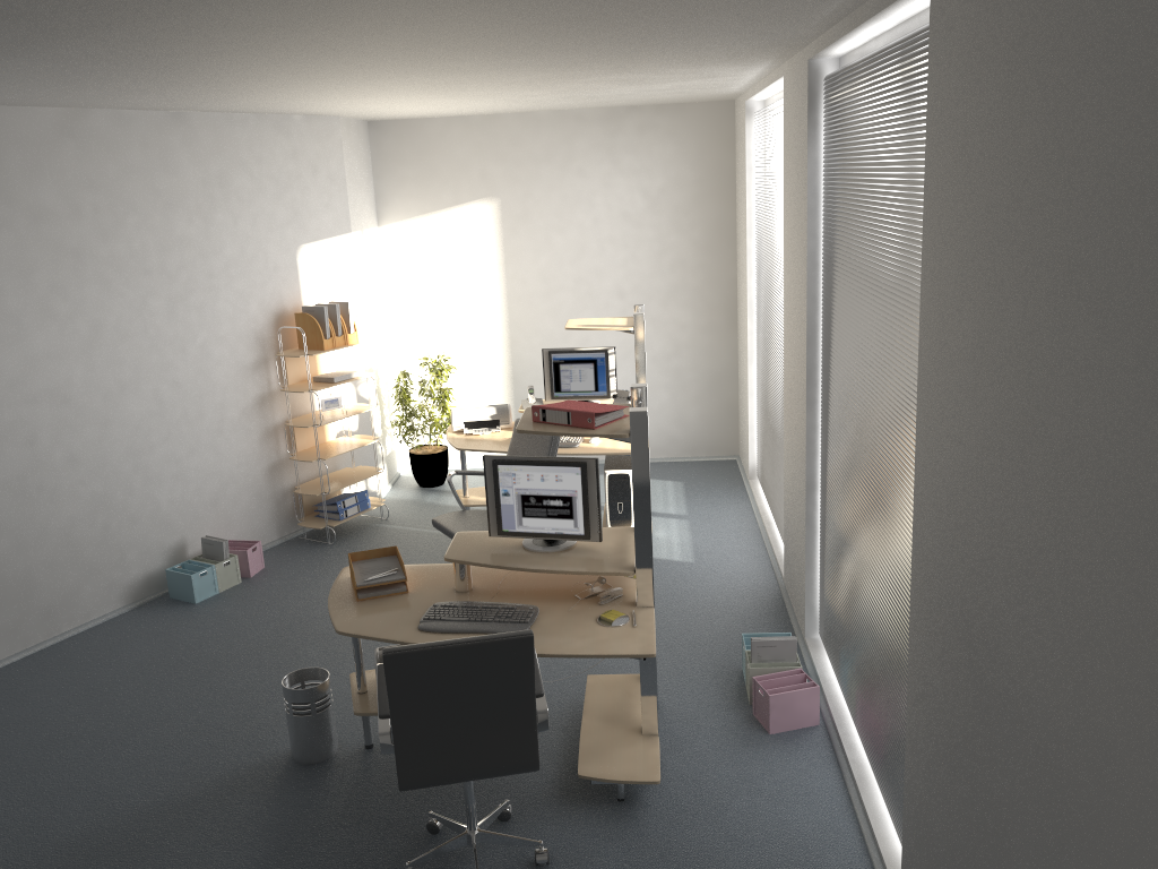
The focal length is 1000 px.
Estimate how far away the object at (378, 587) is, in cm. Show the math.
Opposite edges: (355, 593), (407, 585)
Real span ≈ 23.5 cm
Span in pixels = √((407 - 355)² + (593 - 585)²) = 53 px
Distance = focal length · real span / span in pixels = 1000 · 23.5 / 53 = 443.4 cm
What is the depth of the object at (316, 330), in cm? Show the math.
Opposite edges: (294, 313), (334, 348)
Real span ≈ 37.8 cm
Span in pixels = √((334 - 294)² + (348 - 313)²) = 53 px
Distance = focal length · real span / span in pixels = 1000 · 37.8 / 53 = 713.2 cm
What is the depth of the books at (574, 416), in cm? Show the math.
Opposite edges: (531, 405), (623, 415)
Real span ≈ 39.1 cm
Span in pixels = √((623 - 531)² + (415 - 405)²) = 93 px
Distance = focal length · real span / span in pixels = 1000 · 39.1 / 93 = 420.4 cm
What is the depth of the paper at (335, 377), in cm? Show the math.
Opposite edges: (313, 381), (358, 374)
Real span ≈ 33.6 cm
Span in pixels = √((358 - 313)² + (381 - 374)²) = 46 px
Distance = focal length · real span / span in pixels = 1000 · 33.6 / 46 = 730.4 cm
